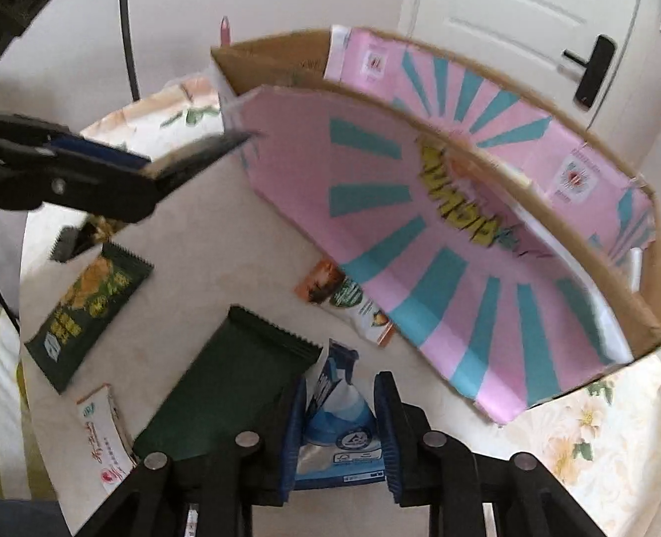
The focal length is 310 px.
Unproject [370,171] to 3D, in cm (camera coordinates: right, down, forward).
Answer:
(1.7, -4.1, 12.3)

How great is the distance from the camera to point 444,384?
0.137m

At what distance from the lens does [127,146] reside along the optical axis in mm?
269

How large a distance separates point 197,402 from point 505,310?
13.4 cm

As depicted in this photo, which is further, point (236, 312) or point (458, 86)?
point (458, 86)

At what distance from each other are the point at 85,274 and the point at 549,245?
234mm

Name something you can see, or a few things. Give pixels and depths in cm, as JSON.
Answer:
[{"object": "orange-and-white packet", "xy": [347, 302], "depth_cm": 15.8}, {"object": "blue-and-white packet", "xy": [337, 422], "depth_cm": 8.8}, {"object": "plain dark green bar", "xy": [233, 378], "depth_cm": 12.6}, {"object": "white-and-red sachet", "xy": [103, 442], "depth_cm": 9.6}, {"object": "dark green cracker packet", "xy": [88, 308], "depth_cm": 13.6}]

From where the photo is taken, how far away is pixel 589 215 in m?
0.168

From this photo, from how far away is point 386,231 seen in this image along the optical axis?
13.7 centimetres

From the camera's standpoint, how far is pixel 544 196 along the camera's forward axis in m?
0.195

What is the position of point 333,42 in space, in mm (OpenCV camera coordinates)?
(2, -226, 241)

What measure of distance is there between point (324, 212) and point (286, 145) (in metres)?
0.044

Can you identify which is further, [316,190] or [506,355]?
[316,190]

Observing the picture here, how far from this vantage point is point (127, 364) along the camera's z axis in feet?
0.418

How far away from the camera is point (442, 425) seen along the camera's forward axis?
12.4 cm

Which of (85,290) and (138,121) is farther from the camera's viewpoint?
(138,121)

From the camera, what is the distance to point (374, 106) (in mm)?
102

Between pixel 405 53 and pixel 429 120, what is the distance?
0.073m
